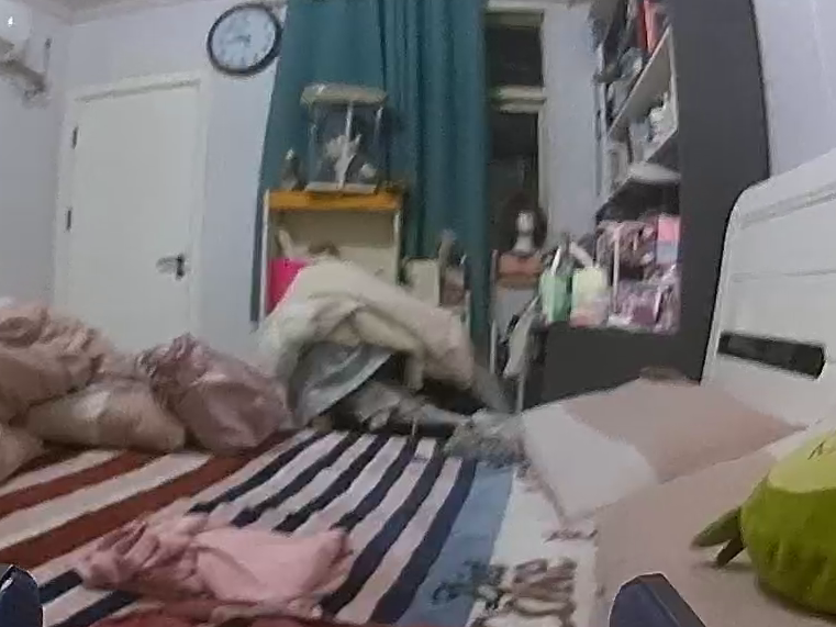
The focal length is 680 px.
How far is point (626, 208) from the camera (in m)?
2.484
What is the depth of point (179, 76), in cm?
341.9
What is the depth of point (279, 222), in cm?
318.8
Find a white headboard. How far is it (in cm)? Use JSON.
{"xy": [803, 267], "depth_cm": 95.8}
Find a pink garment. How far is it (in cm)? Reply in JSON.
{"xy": [186, 555], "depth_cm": 69.9}
